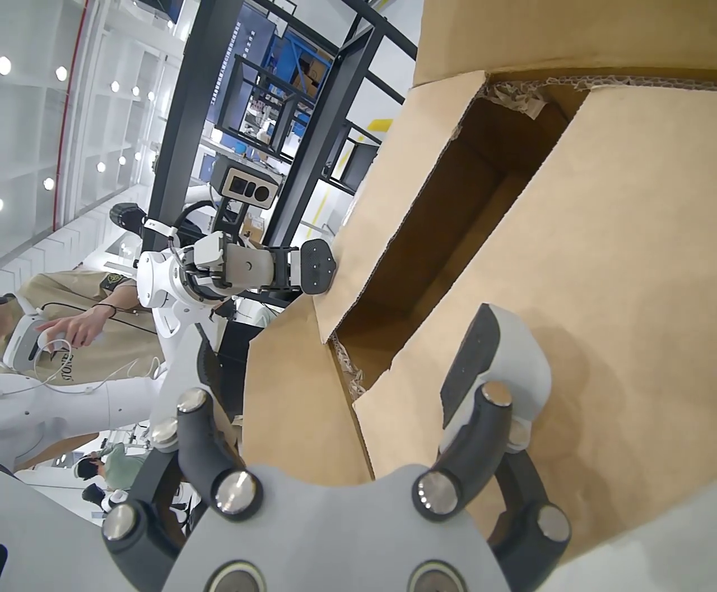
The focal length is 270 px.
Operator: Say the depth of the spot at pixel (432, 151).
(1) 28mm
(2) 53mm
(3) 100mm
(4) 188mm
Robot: 4
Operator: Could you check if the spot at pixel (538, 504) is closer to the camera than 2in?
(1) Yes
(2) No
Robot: 2
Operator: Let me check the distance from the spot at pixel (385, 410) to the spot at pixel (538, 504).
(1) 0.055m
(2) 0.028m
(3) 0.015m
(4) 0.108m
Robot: 4
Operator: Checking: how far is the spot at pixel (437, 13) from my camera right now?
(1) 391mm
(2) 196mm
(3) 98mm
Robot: 2
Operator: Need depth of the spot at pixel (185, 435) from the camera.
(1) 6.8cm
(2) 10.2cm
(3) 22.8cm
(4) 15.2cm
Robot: 1
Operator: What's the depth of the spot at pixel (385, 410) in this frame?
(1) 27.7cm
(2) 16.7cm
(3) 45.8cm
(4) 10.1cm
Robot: 2
